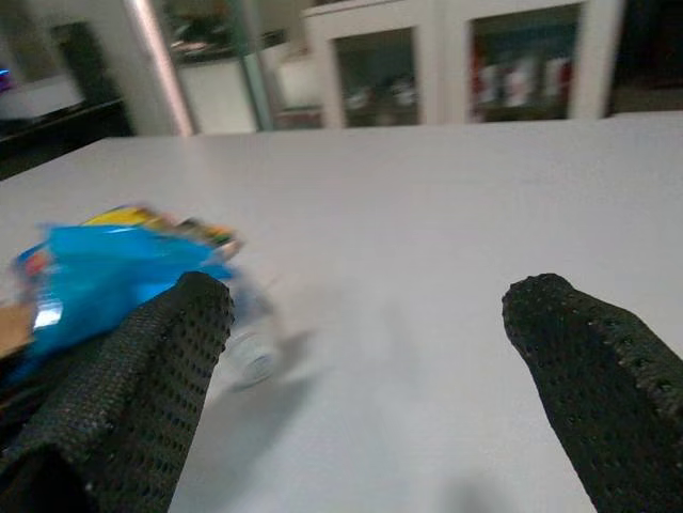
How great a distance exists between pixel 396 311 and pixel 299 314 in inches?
2.90

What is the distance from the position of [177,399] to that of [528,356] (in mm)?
73

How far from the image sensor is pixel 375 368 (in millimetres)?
273

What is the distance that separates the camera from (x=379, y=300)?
32.8 cm

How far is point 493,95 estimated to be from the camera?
108.0cm

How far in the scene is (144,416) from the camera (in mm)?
63

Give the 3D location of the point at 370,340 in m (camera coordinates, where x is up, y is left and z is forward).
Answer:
(-0.058, -0.020, 0.294)

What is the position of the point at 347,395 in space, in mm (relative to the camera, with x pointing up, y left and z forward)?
(-84, -3, 258)

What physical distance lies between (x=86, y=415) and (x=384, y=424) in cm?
20.1

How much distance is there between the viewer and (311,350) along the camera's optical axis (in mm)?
298

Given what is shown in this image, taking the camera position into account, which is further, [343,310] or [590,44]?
[590,44]

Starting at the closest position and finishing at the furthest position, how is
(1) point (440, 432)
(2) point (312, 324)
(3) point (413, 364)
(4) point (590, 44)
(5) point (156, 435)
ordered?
(5) point (156, 435) → (1) point (440, 432) → (3) point (413, 364) → (2) point (312, 324) → (4) point (590, 44)

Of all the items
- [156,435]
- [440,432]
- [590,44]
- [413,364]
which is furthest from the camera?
[590,44]

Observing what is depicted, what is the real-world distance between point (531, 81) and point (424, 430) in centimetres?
103.4

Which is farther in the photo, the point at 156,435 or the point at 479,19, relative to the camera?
the point at 479,19

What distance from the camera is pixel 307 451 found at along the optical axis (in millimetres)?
230

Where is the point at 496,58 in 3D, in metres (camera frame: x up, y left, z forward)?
(0.469, -0.370, 1.031)

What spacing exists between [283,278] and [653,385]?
1.078 ft

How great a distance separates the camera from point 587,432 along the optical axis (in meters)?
0.075

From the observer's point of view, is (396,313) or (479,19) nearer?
(396,313)

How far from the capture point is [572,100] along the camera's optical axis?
98.2cm

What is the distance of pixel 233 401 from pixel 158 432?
8.54 inches

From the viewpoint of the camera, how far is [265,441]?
24.0 centimetres
